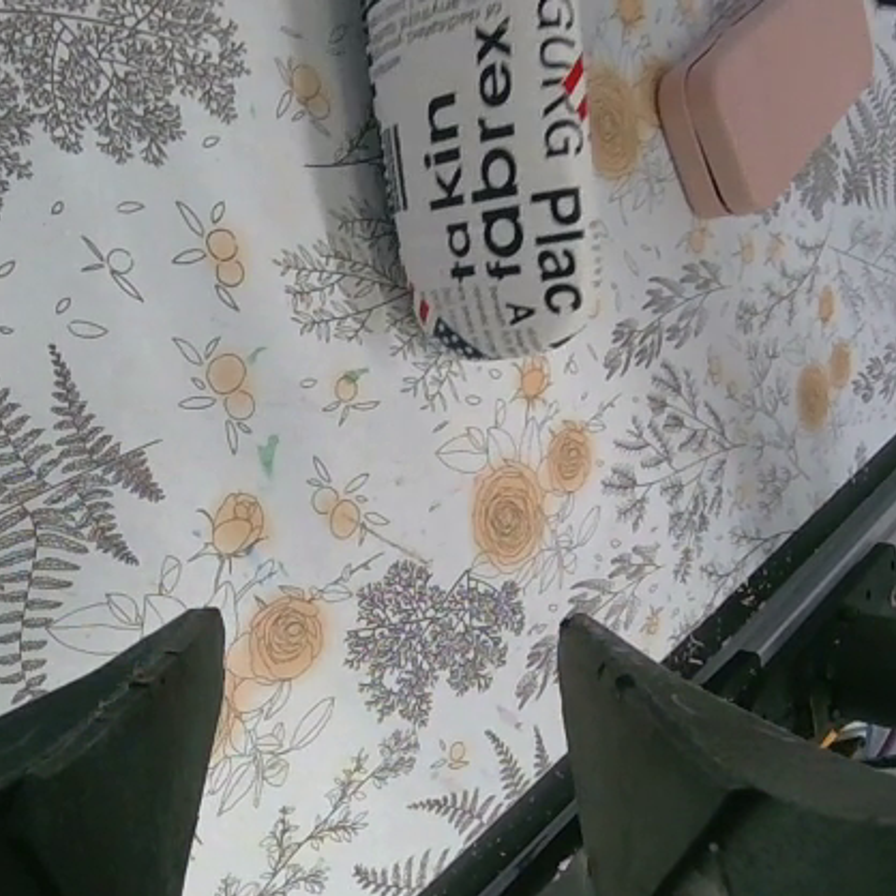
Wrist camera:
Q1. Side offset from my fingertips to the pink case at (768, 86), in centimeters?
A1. Close to 17 cm to the right.

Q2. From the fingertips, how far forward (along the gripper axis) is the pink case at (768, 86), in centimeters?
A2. That'd be 31 cm.

